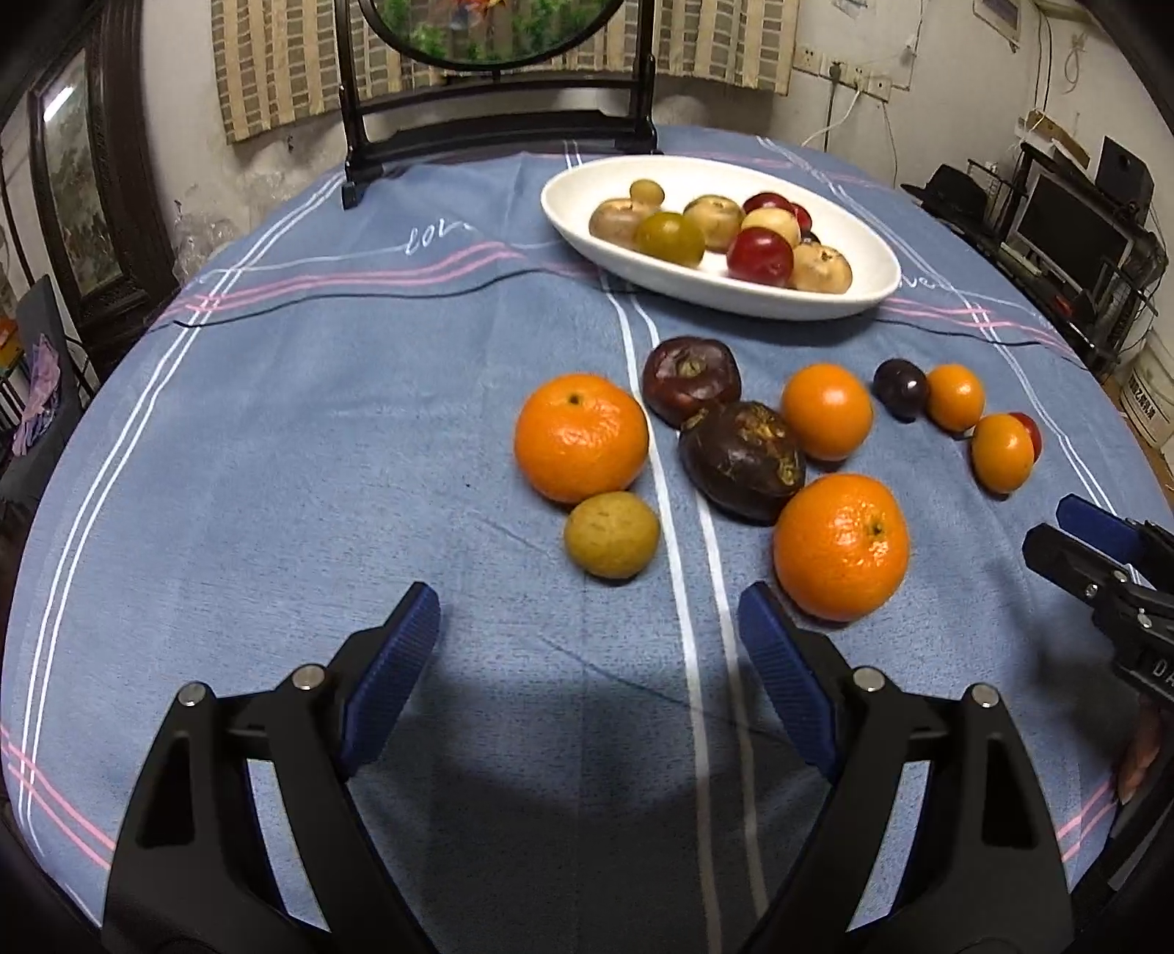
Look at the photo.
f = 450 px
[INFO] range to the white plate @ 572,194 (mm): 290
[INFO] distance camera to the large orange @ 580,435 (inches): 5.4
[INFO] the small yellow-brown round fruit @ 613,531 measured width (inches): 1.0
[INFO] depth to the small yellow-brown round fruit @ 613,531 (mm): 125
